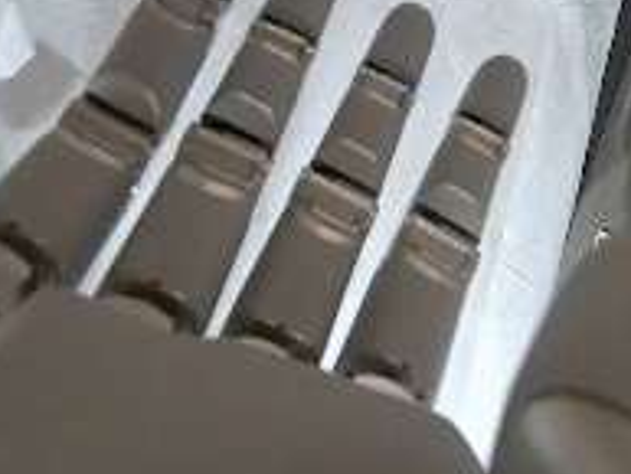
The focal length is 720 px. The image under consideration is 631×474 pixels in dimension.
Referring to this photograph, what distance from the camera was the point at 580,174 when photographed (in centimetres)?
104.7

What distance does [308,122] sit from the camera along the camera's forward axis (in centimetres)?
71.0

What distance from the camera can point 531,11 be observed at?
851 mm

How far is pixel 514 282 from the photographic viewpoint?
103.9 cm

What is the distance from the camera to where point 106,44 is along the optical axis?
0.570m

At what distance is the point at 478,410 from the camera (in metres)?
1.100
